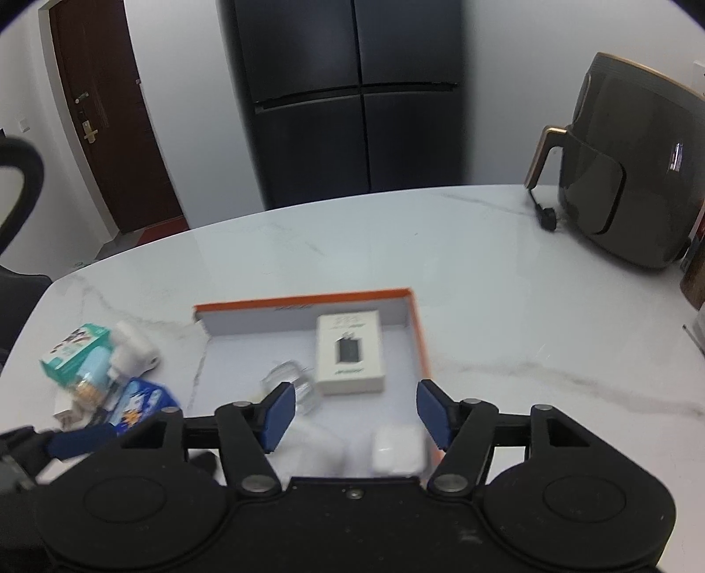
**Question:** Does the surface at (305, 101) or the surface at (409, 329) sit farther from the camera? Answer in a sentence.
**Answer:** Measured from the camera, the farther of the surface at (305, 101) and the surface at (409, 329) is the surface at (305, 101).

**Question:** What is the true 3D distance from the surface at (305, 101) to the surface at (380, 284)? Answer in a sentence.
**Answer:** The surface at (305, 101) and the surface at (380, 284) sit about 103cm from each other.

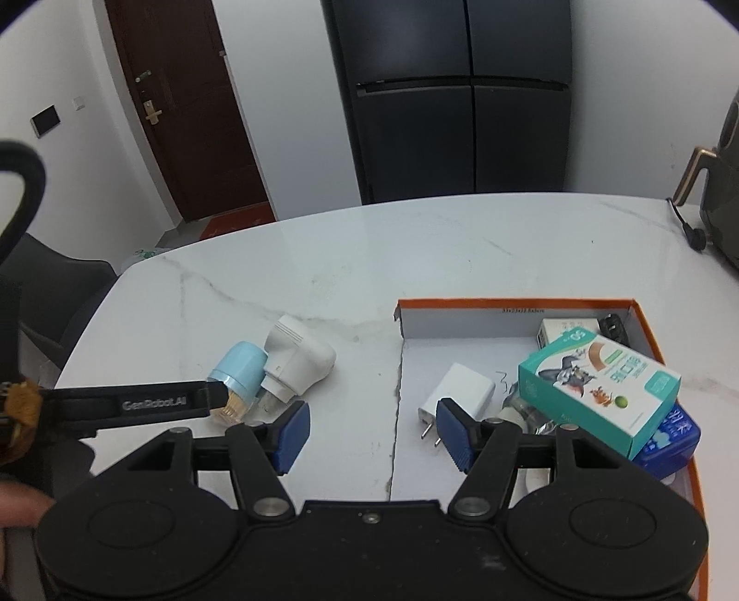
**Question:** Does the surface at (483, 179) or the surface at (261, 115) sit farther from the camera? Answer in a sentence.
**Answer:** Measured from the camera, the farther of the surface at (483, 179) and the surface at (261, 115) is the surface at (483, 179).

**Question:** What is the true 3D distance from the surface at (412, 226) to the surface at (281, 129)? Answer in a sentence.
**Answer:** The surface at (412, 226) and the surface at (281, 129) sit about 88cm from each other.

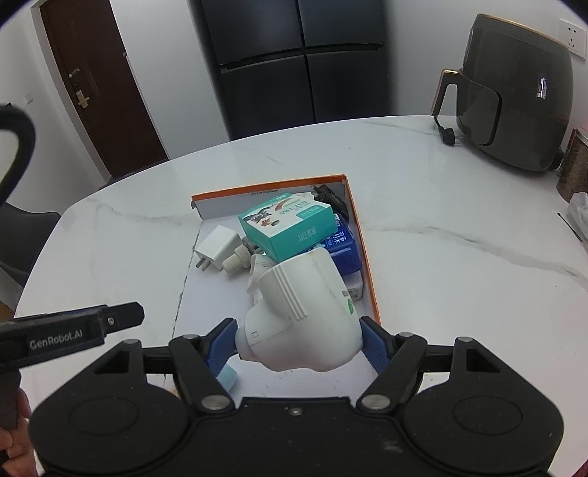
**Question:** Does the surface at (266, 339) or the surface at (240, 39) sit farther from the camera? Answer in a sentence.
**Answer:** Measured from the camera, the farther of the surface at (266, 339) and the surface at (240, 39) is the surface at (240, 39).

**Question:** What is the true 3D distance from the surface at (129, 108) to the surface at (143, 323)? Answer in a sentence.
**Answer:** The surface at (129, 108) and the surface at (143, 323) sit about 226cm from each other.

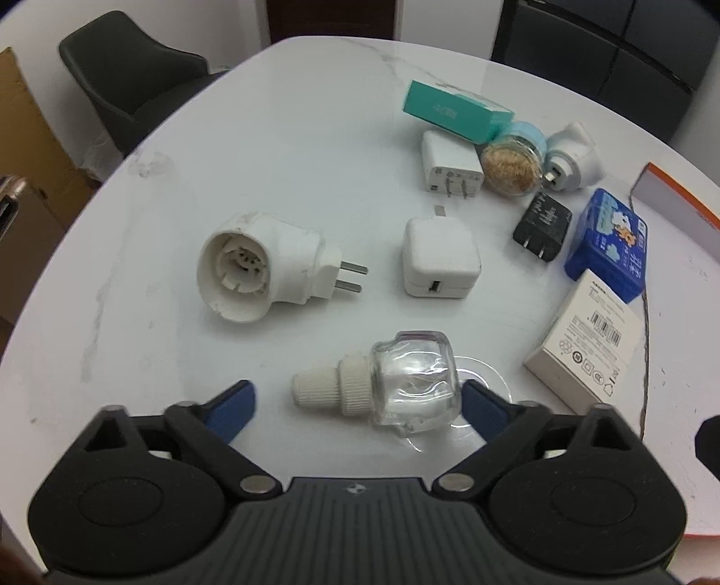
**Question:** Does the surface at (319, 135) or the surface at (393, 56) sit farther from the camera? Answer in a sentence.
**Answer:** Measured from the camera, the farther of the surface at (319, 135) and the surface at (393, 56) is the surface at (393, 56).

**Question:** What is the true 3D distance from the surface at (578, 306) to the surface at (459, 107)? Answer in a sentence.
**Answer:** The surface at (578, 306) and the surface at (459, 107) sit about 17cm from each other.

